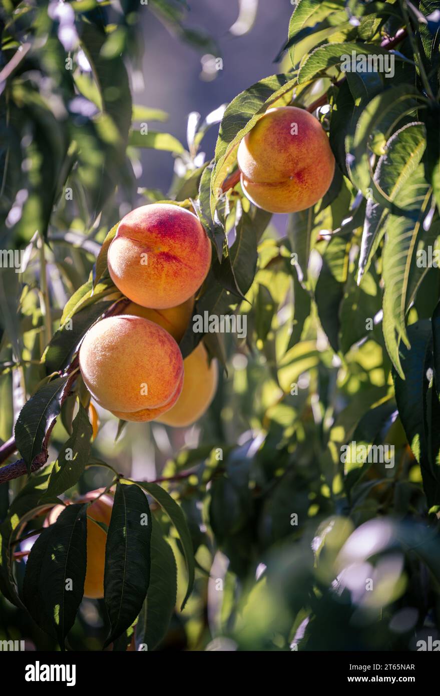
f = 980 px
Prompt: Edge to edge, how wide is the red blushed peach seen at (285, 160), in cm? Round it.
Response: about 7 cm

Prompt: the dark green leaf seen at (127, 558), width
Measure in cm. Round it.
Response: about 3 cm

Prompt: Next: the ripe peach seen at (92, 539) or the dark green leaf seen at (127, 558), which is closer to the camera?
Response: the dark green leaf

